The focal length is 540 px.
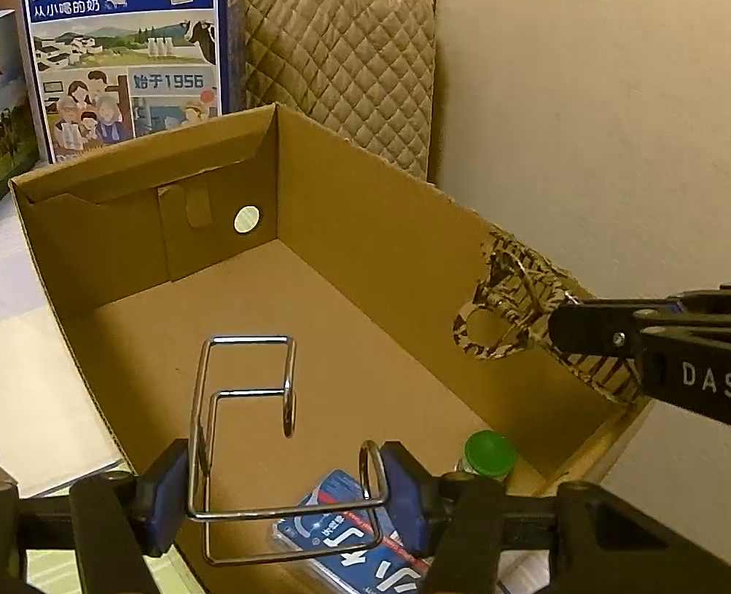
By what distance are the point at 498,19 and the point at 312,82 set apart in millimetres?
326

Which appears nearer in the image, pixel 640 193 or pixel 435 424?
pixel 435 424

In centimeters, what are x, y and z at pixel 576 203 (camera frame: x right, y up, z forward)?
(32.5, 14.3, 78.5)

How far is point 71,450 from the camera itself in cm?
29.4

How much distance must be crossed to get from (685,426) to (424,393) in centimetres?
58.1

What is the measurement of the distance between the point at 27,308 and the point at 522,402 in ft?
1.241

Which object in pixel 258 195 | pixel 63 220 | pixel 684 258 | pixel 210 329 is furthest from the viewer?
pixel 684 258

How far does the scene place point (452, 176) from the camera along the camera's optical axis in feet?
3.180

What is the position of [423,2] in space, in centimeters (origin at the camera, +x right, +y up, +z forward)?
(10.1, 44.6, 74.3)

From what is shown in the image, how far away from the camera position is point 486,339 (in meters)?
0.208

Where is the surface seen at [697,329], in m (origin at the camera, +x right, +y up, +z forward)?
(0.094, -0.008, 0.133)

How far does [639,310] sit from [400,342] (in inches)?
9.36

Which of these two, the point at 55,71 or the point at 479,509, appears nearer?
the point at 479,509

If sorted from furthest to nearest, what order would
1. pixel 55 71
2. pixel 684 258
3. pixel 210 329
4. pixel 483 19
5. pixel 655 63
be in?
pixel 483 19
pixel 684 258
pixel 655 63
pixel 55 71
pixel 210 329

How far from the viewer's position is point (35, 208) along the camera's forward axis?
0.311 metres

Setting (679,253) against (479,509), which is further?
(679,253)

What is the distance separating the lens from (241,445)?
1.041ft

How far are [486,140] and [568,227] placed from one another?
20.2 cm

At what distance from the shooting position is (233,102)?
1.750ft

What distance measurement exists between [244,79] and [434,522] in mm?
575

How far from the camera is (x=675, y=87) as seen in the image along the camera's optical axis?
0.589m

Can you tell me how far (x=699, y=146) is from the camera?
592 millimetres

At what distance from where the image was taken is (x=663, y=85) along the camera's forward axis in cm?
60.1
